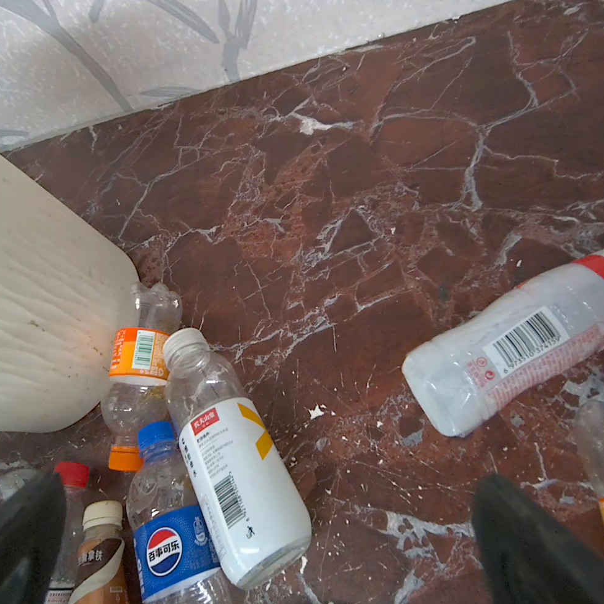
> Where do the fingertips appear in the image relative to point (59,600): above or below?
Above.
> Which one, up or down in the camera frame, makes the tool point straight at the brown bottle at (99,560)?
down
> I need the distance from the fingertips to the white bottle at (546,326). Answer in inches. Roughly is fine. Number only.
9
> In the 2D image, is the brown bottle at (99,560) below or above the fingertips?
Below.
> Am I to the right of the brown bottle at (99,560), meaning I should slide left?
Yep.
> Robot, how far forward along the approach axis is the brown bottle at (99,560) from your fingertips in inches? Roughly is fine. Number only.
5
